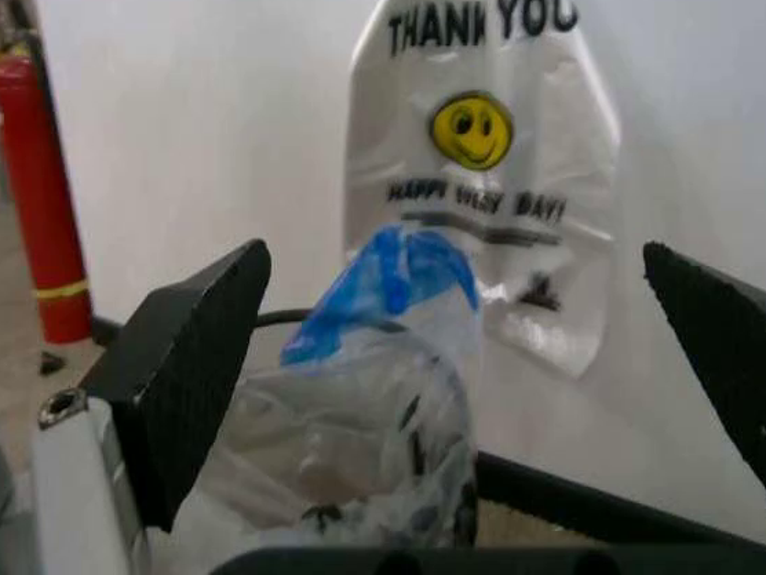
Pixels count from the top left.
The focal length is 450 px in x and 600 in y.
Q: Set the gripper width for the yellow smiley: how wide is it?
A: 9 cm
